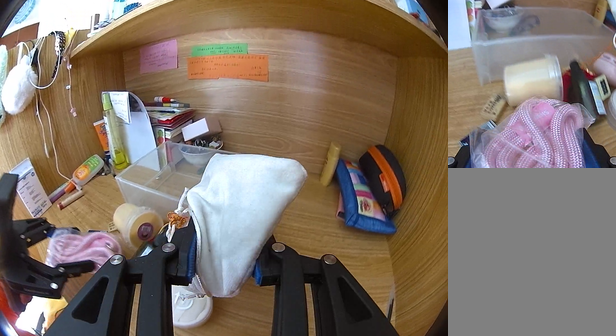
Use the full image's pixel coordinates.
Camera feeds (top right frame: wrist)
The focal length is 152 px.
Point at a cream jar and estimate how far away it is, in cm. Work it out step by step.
Pixel: (532, 80)
Opposite edges: (504, 84), (561, 76)
Span in the image = √((561 − 504)² + (84 − 76)²) = 58 px
True span ≈ 6.7 cm
Depth = focal length × true span / span in the image = 152 × 6.7 / 58 = 17.6 cm
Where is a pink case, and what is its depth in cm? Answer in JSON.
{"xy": [611, 70], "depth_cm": 20.9}
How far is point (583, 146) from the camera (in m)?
0.089
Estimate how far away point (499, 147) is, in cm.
8.4
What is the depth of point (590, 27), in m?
0.315
